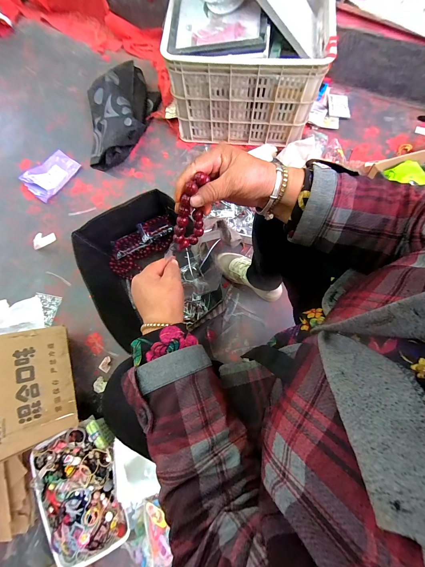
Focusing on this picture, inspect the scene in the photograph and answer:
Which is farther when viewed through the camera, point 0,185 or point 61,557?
point 0,185

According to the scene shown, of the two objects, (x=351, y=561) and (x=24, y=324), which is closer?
(x=351, y=561)

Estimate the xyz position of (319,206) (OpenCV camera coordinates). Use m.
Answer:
(0.129, -0.094, 0.286)

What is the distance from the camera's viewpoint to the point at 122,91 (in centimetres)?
95.0

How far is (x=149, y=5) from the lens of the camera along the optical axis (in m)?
1.054

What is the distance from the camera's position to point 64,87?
1136 mm

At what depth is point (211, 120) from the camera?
87.3 cm

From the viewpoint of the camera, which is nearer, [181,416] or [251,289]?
[181,416]

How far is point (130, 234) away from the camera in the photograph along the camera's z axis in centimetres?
83.6

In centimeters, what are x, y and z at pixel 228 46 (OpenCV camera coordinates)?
(4.5, -67.4, 67.2)

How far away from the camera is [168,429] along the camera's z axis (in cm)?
24.2

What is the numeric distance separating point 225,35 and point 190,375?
0.928 metres

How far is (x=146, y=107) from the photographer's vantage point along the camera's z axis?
1.017 m

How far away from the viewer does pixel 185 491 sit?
22.5cm

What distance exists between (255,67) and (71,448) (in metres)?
1.167

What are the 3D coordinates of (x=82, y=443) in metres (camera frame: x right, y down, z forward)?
(-0.339, 0.417, 0.616)

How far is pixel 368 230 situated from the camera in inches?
11.44

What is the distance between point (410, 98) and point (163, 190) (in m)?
1.064

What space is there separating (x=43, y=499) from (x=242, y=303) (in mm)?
732

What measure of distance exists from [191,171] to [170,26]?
0.808 m

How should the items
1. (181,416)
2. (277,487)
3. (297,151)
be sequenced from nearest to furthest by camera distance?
(277,487), (181,416), (297,151)

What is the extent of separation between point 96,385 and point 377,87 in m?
1.529

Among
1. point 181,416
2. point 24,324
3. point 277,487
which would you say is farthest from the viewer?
point 24,324
